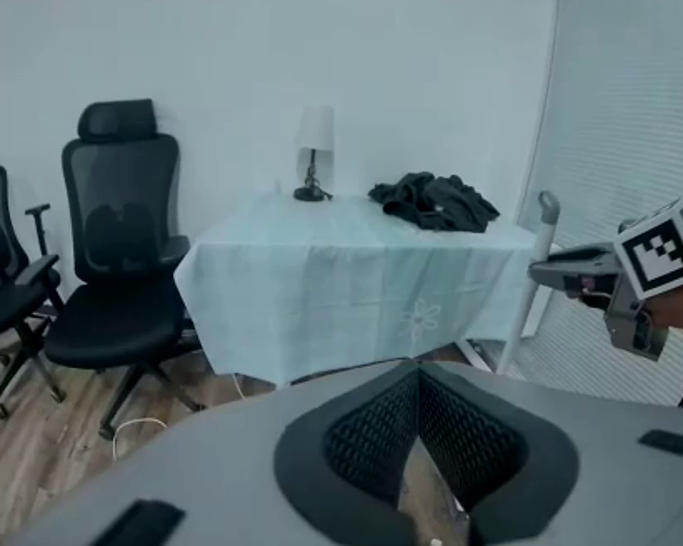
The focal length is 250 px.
- pixel <403, 75> depth (from camera) (cm): 88.6
- direct distance pixel <595, 64>–pixel <577, 283> (cm): 108.1
- nearer item, pixel <365, 288> vs pixel <239, 388>: pixel <365, 288>
- larger camera distance pixel <353, 275> or pixel <292, 59>: pixel <292, 59>
